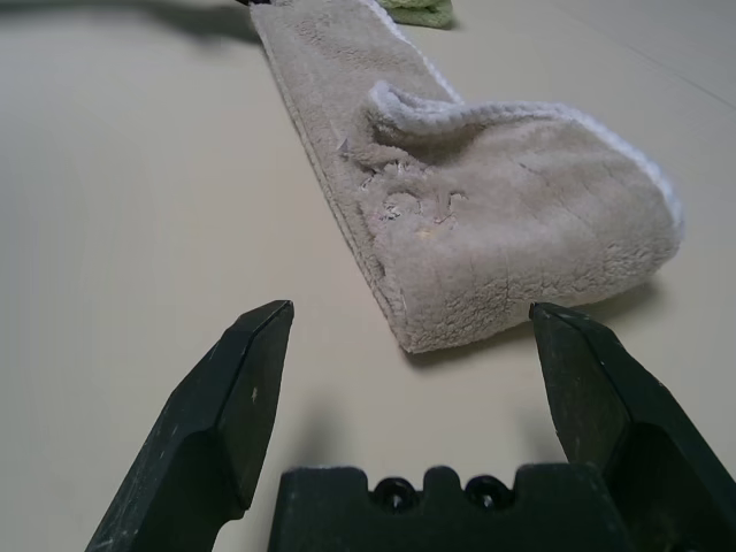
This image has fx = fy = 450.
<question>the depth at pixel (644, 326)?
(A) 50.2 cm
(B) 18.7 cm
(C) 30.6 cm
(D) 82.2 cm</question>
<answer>B</answer>
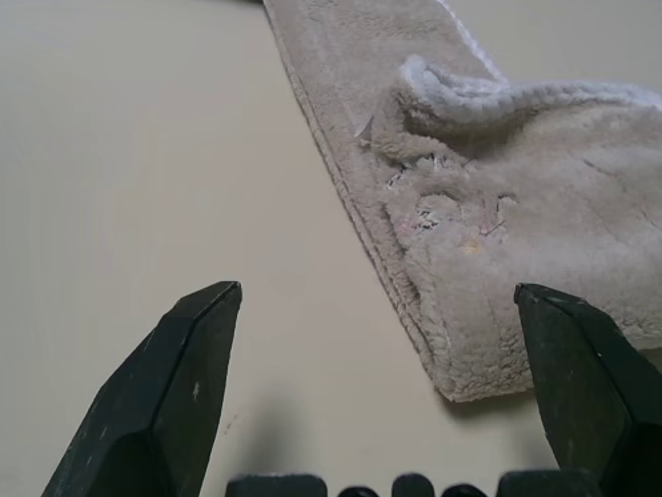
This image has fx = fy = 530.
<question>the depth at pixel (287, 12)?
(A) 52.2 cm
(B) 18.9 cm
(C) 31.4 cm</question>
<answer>C</answer>
